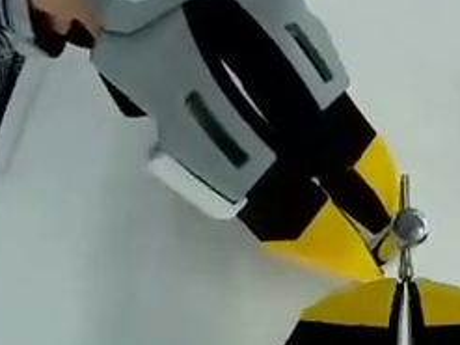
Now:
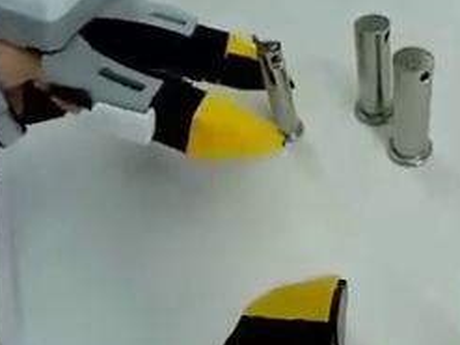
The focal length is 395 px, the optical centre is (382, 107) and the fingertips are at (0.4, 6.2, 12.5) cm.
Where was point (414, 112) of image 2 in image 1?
out of view
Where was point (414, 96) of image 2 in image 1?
out of view
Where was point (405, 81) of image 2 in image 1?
out of view
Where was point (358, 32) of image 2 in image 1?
out of view
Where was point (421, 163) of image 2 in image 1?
out of view
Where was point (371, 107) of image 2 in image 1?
out of view
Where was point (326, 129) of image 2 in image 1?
[436, 147]
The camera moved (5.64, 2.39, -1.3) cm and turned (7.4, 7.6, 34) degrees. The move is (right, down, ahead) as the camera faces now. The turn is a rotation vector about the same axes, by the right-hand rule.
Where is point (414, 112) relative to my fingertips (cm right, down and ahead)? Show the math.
Match in image 1: out of view, so can't triangulate
Depth ≈ 19.7 cm
Right of the camera = (x - centre x) * depth / focal length = (414 - 382) * 19.7 / 395 = 1.6 cm
Down from the camera = (y - centre y) * depth / focal length = (112 - 107) * 19.7 / 395 = 0.2 cm
From the fingertips = (right, down, depth) - fingertips = (1.6, 0.2, 19.7) - (0.4, 6.2, 12.5) = (1.2, -6.0, 7.2) cm
Would closing now pinch that exact spot? no
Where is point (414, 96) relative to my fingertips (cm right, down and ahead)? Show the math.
Match in image 1: out of view, so can't triangulate
Depth ≈ 18.9 cm
Right of the camera = (x - centre x) * depth / focal length = (414 - 382) * 18.9 / 395 = 1.5 cm
Down from the camera = (y - centre y) * depth / focal length = (96 - 107) * 18.9 / 395 = -0.5 cm
From the fingertips = (right, down, depth) - fingertips = (1.5, -0.5, 18.9) - (0.4, 6.2, 12.5) = (1.1, -6.7, 6.4) cm
Would closing now pinch that exact spot? no
